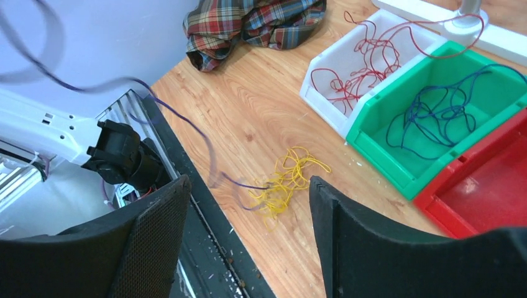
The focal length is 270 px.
Prompt: Tell me which way the red tray @ (473, 198) should move sideways to be centred in the frame.
a. left b. right
Response: a

Prompt: After the gripper moves 400 mm in its pointing direction, are the fingertips beyond the point level with the green tray @ (498, 100)?
a. No b. Yes
Response: b

Prompt: Judging by the picture, is the green tray @ (498, 100) right of the gripper or left of it?
a. left b. right
Response: b

Prompt: In image coordinates, must the red tray @ (473, 198) move up or down to reach the green tray @ (498, 100)?
a. down b. up
Response: b

